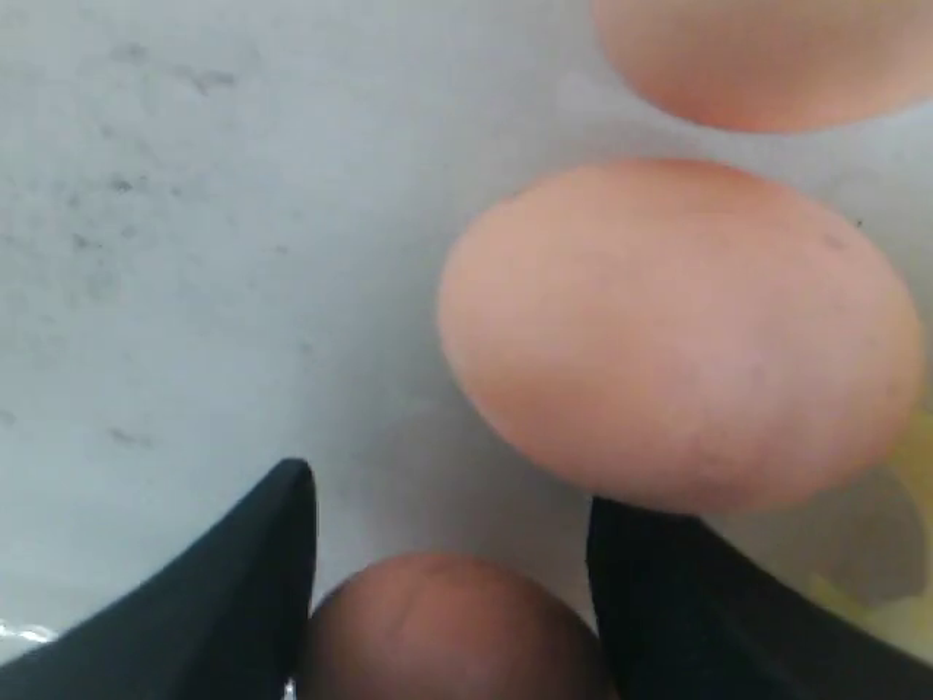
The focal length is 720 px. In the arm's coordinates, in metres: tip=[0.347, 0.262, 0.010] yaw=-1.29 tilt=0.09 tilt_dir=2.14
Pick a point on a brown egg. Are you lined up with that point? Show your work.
Brown egg: pixel (443, 627)
Spot straight below the gripper: (461, 511)
Error right in the image ≈ 0.000 m
Error up in the image ≈ 0.003 m
Image right, in the arm's axes = (cos(yaw), sin(yaw)) = (cos(-1.29), sin(-1.29)) = (0.277, -0.961)
Image up, in the arm's axes = (-sin(yaw), cos(yaw)) = (0.961, 0.277)
Move = error right · image right + error up · image up = 0.000 · (0.277, -0.961) + 0.003 · (0.961, 0.277) = (0.003, 0.001) m
New position = tip + move = (0.347, 0.262) + (0.003, 0.001) = (0.350, 0.263) m
Length of the move = √(0.003² + 0.001²) = 0.003 m
Lined up (within 0.02 m)? 0.003 < 0.02, so yes
